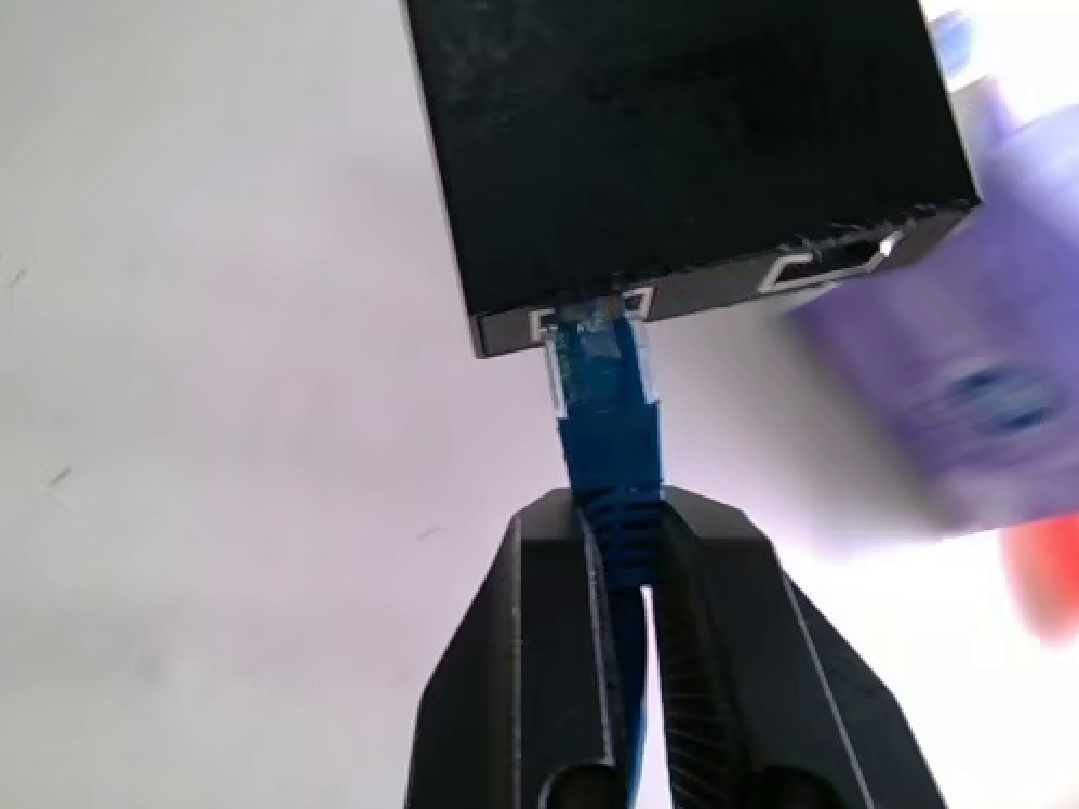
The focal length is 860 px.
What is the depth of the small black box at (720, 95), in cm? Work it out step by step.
Actual size ≈ 5.2 cm
Endpoints: (438, 156), (931, 50)
Size in pixels = √((931 - 438)² + (156 - 50)²) = 504 px
Distance = focal length × actual size / size in pixels = 860 × 5.2 / 504 = 8.9 cm
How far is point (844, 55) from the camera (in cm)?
8.9
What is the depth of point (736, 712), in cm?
6.3
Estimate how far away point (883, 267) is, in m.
0.093
